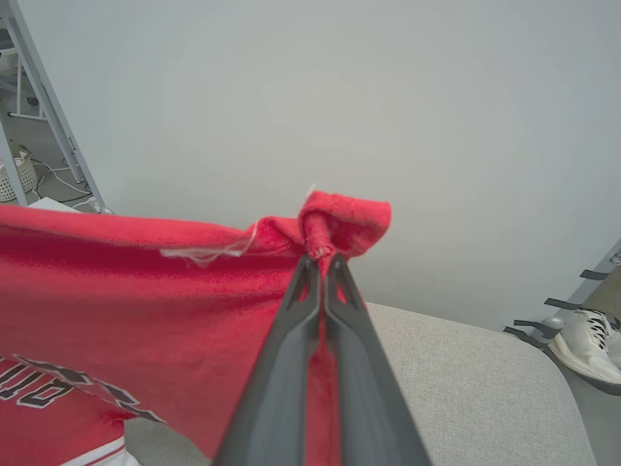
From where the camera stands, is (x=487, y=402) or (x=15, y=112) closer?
(x=487, y=402)

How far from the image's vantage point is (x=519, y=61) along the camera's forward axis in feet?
1.34

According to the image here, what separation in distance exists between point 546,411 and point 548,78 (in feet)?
1.45

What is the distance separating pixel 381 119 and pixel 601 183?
0.35 meters

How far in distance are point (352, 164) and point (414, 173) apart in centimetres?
10.9

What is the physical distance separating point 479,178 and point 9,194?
1780 mm

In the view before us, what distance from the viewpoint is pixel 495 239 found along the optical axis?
0.59 meters

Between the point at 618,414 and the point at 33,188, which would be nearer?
the point at 618,414

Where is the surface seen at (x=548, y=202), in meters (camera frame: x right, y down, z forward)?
(0.392, -0.051, 0.514)

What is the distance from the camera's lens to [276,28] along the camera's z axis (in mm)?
473

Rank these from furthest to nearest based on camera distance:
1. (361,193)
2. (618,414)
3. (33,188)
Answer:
(33,188), (618,414), (361,193)

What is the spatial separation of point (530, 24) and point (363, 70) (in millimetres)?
217

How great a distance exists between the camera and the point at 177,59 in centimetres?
55.3

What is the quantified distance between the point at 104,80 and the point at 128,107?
2.54 inches

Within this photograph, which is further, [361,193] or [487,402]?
[361,193]

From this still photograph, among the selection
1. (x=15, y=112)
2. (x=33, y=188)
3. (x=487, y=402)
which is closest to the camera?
(x=487, y=402)

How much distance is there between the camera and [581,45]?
0.38 metres

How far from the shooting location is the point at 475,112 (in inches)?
18.26

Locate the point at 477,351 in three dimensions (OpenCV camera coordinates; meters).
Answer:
(0.247, 0.177, 0.468)

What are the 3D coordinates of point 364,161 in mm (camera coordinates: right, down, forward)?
(97, -128, 570)

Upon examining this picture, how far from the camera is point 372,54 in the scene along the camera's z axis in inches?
17.96

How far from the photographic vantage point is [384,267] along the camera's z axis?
2.358ft

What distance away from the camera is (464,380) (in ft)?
1.41
